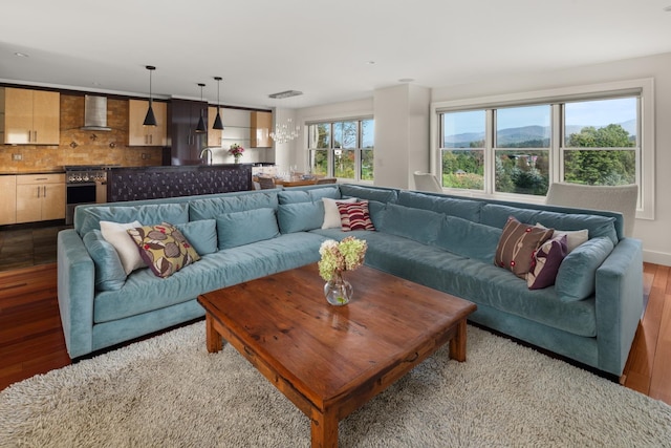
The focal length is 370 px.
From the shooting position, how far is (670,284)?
378 cm

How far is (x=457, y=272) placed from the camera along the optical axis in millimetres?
2811

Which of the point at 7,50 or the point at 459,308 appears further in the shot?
the point at 7,50

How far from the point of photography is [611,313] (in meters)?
2.06

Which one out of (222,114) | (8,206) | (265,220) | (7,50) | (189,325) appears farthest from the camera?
(222,114)

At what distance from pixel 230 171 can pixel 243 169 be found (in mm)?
261

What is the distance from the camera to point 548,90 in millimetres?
5195

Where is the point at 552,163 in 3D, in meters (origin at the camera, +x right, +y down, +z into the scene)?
(3.12, -0.88, 5.35)

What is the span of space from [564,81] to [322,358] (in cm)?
535

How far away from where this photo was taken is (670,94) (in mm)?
4324

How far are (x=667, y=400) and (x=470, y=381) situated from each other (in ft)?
3.33

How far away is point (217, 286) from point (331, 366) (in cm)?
159

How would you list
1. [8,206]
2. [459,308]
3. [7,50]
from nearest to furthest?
[459,308], [7,50], [8,206]

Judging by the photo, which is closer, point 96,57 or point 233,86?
point 96,57

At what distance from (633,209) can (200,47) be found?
483cm

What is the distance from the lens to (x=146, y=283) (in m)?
2.55

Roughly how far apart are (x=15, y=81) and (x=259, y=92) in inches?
159

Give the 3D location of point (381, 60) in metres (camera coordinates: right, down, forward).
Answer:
(0.58, -2.09, 4.75)

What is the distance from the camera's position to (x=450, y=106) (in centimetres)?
627

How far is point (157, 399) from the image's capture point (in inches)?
76.5

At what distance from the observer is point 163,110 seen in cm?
775

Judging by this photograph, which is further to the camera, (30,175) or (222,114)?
(222,114)

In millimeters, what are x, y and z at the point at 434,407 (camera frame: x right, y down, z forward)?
(505, 935, 1893)
